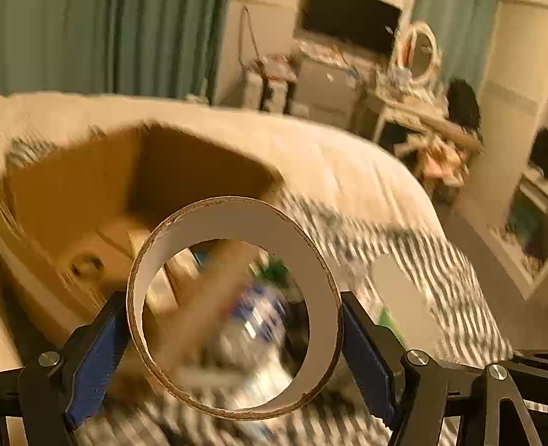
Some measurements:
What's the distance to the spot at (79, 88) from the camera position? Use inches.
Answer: 65.0
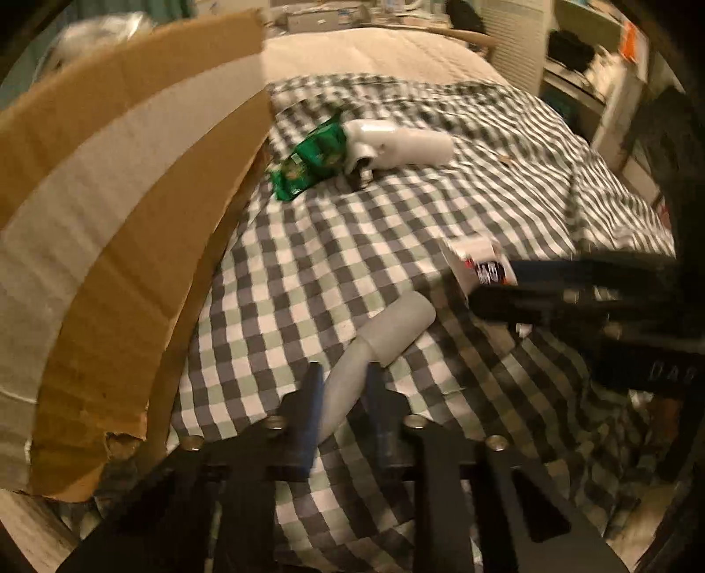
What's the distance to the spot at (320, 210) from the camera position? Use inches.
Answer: 7.0
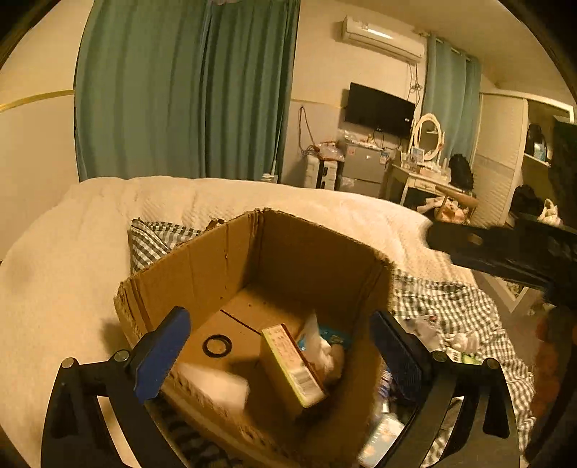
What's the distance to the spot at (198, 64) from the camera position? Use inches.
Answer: 59.9
